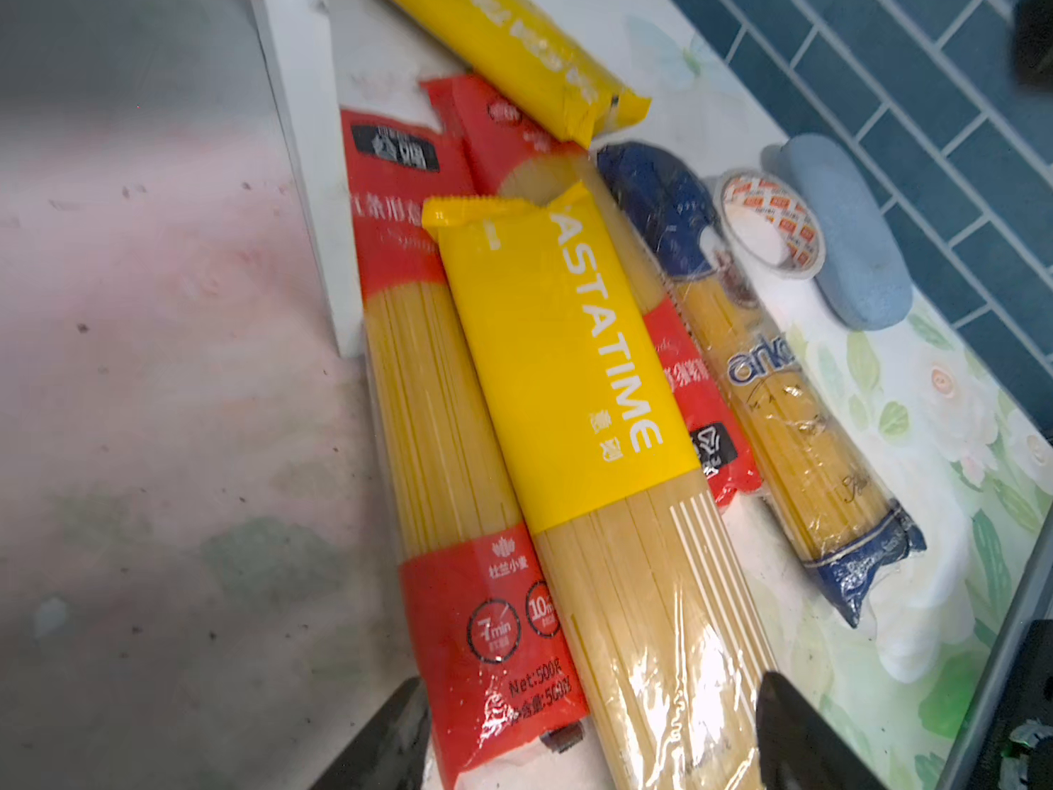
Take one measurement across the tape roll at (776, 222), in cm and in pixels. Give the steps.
Real size ≈ 9.1 cm
Edges: (722, 178), (821, 268)
Size in pixels = √((821 - 722)² + (268 - 178)²) = 134 px
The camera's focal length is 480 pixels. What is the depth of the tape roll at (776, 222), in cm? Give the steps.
Depth = focal length · real size / size in pixels = 480 · 9.1 / 134 = 32.6 cm
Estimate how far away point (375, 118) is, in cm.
23.1
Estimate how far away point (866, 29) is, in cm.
40.0
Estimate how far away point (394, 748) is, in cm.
7.5
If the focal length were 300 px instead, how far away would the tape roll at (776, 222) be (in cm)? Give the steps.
Depth = focal length · real size / size in pixels = 300 · 9.1 / 134 = 20.4 cm
